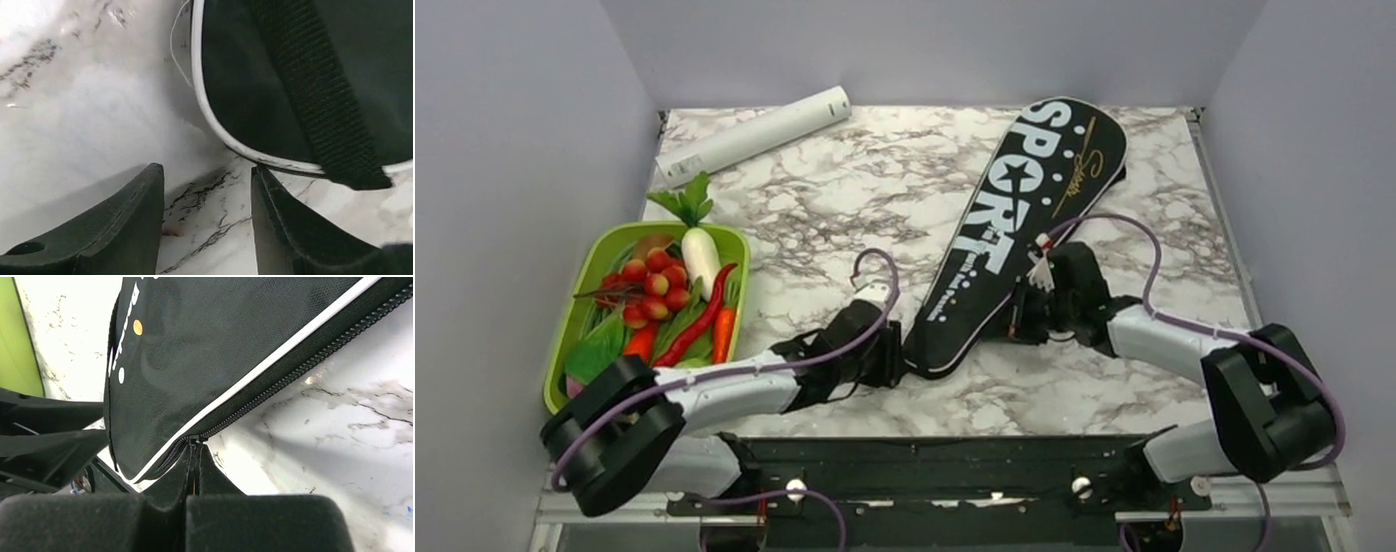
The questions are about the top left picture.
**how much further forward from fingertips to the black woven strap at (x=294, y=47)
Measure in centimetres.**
1.6 centimetres

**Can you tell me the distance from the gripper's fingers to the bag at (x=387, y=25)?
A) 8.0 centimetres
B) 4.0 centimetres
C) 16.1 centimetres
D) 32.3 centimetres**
A)

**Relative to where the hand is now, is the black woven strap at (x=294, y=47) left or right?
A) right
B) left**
A)

